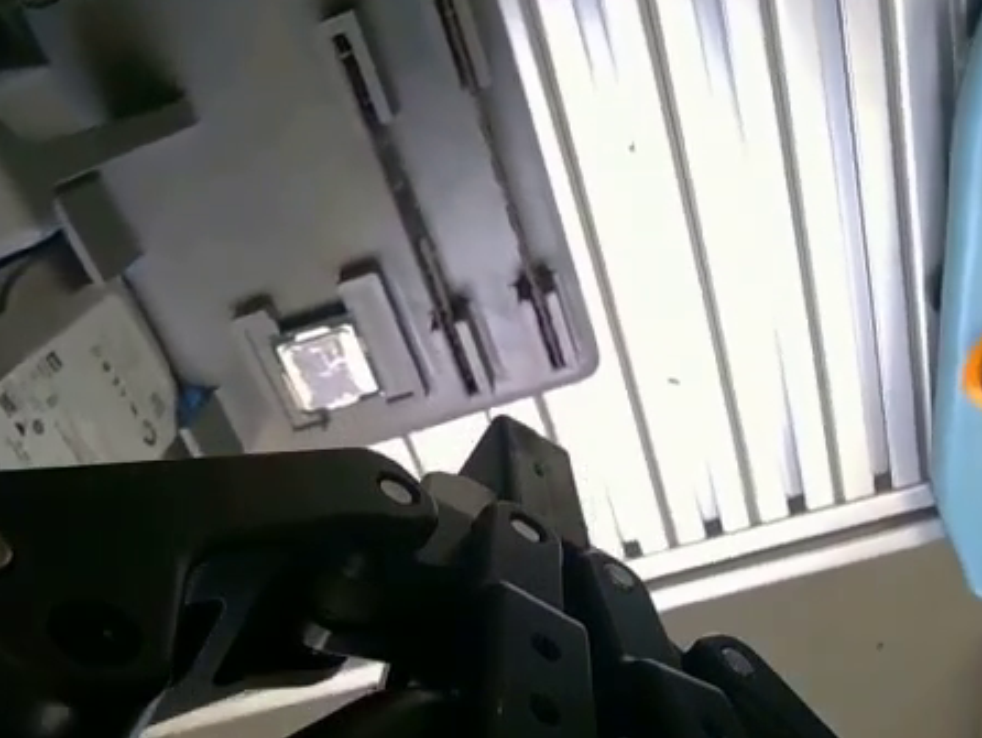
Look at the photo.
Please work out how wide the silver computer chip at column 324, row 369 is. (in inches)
1.4
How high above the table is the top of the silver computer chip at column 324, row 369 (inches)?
0.8
